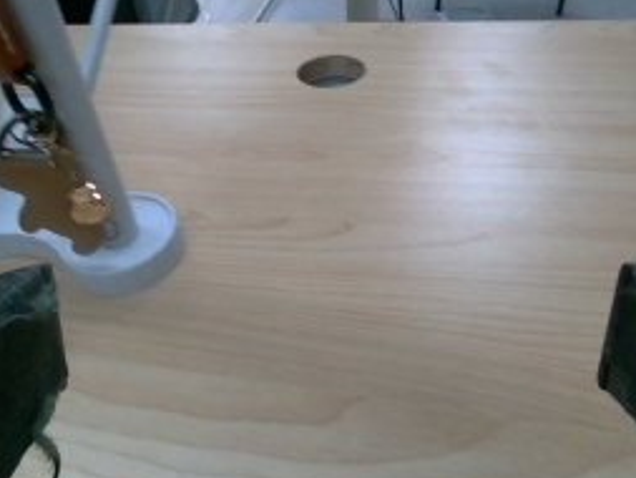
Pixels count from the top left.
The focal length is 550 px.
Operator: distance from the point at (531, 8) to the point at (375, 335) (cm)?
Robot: 204.9 centimeters
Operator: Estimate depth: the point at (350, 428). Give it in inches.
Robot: 7.8 inches
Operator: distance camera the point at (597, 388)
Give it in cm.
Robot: 20.4 centimeters
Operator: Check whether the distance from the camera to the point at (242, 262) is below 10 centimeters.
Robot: no
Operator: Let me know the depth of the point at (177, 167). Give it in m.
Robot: 0.322 meters
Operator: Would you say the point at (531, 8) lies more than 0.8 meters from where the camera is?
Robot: yes
